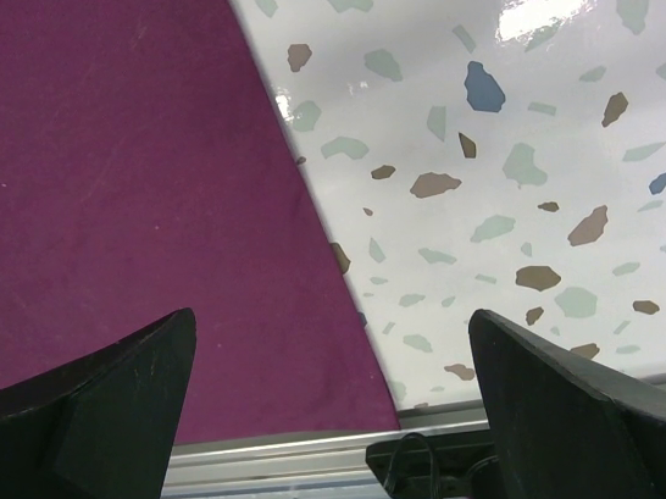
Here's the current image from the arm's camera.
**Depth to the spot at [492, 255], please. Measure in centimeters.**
The spot at [492, 255] sits about 22.9 centimeters away.

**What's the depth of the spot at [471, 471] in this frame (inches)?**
Roughly 12.1 inches.

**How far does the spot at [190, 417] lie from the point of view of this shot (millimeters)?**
I'd estimate 346 millimeters.

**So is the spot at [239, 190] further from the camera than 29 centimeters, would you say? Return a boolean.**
false

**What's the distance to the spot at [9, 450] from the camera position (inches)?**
Somewhere near 2.5 inches.

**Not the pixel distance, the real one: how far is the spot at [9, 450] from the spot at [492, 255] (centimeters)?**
Around 20.5 centimeters, point to point.

